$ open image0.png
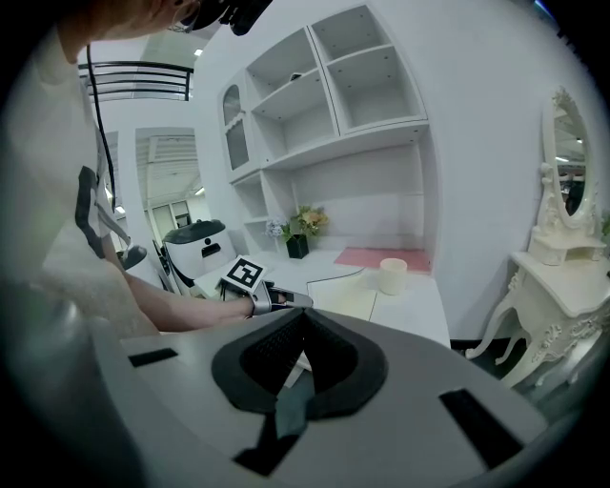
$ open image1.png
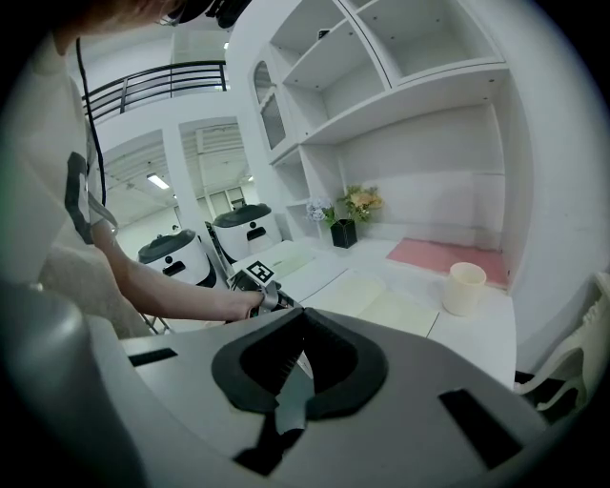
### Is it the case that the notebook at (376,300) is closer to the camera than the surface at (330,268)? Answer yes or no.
Yes

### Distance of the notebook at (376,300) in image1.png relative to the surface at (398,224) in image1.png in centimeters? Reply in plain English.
approx 40.2 cm

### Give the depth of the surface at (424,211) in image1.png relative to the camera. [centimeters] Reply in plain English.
46.5 cm or so.

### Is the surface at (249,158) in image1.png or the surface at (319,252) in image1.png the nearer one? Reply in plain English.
That would be the surface at (319,252) in image1.png.

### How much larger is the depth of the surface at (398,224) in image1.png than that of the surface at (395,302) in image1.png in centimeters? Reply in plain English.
It's 26.9 cm farther away.

